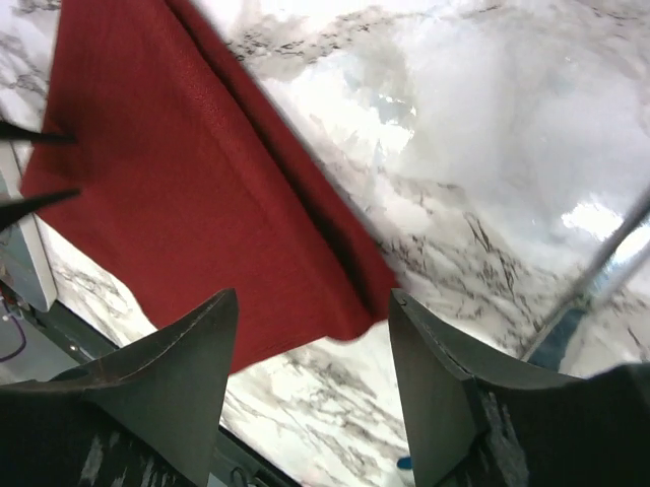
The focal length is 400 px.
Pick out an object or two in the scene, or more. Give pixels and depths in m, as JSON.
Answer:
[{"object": "napkin", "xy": [173, 193], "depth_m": 0.267}]

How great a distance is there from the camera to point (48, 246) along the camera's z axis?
1.453 ft

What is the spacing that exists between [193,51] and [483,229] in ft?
0.538

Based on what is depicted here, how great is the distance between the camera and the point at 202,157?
0.236 metres

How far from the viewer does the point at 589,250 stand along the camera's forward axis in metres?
0.157

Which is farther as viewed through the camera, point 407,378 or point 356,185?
point 356,185

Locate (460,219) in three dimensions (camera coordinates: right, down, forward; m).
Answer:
(0.060, -0.012, 0.179)

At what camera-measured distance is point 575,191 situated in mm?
150

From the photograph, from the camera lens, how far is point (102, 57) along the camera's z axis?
232 millimetres

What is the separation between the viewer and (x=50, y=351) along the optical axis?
0.655m

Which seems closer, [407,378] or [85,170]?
[407,378]

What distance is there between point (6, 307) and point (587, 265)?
2.708 ft

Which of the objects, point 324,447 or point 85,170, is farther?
point 324,447

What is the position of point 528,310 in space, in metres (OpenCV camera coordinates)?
(0.093, 0.030, 0.184)

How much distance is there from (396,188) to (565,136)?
0.071 meters

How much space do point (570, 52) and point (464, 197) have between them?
64 millimetres

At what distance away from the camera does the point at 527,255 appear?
0.171 m

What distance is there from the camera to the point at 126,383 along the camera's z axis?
2.64 inches
